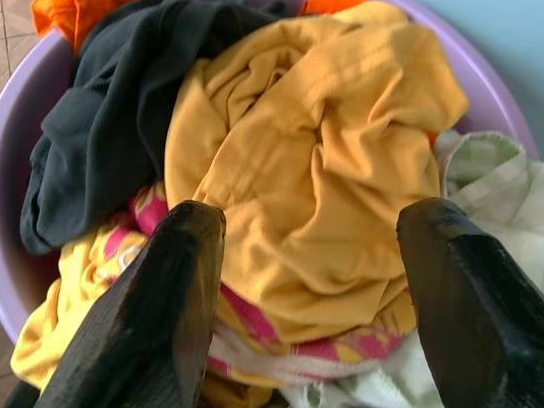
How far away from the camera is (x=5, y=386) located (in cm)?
68.2

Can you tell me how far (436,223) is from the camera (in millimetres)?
80

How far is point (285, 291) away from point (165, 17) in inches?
5.75

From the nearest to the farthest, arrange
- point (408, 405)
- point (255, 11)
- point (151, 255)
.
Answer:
point (151, 255)
point (408, 405)
point (255, 11)

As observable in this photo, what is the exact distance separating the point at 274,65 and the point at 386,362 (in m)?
0.155

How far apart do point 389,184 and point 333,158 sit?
0.027 meters

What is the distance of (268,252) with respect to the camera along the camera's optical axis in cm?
17.3

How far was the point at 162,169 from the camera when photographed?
0.666ft

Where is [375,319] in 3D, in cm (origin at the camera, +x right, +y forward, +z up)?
(4.6, 18.2, -5.1)

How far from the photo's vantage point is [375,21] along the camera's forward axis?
244 millimetres

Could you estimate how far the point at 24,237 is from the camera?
0.681ft

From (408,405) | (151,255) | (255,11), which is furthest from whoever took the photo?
(255,11)

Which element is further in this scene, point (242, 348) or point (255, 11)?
point (255, 11)

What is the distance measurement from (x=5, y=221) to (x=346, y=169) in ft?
0.561

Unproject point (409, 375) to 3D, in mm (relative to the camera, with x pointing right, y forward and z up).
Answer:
(59, 179, -74)

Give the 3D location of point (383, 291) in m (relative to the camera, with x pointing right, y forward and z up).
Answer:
(0.049, 0.180, -0.038)

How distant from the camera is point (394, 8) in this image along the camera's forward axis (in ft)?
0.817

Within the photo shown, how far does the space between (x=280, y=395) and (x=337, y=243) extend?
80mm

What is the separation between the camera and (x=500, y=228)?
21.0cm

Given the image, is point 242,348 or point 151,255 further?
point 242,348

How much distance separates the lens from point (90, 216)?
196mm

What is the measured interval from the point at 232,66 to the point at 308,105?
0.151 ft

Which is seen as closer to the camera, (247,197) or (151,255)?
(151,255)
